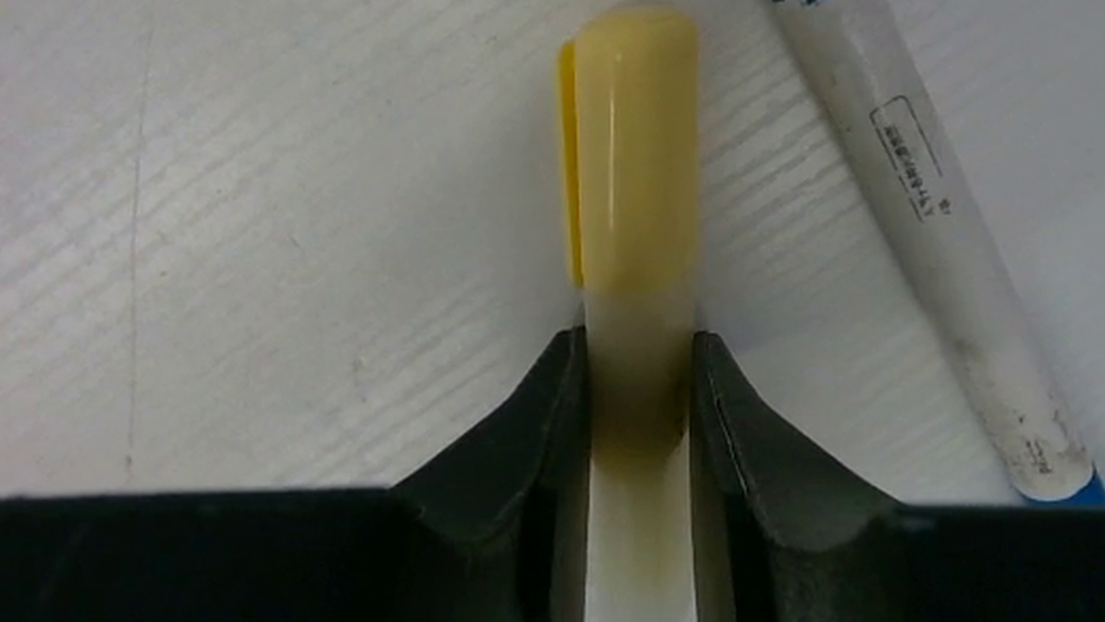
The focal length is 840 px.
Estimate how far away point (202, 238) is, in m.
0.145
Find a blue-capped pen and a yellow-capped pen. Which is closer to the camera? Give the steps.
Blue-capped pen: pixel (917, 204), depth ≈ 14.1 cm
Yellow-capped pen: pixel (641, 160), depth ≈ 12.0 cm
Depths: 12.0 < 14.1
Answer: yellow-capped pen
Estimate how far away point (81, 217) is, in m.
0.143
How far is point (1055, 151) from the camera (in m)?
0.146
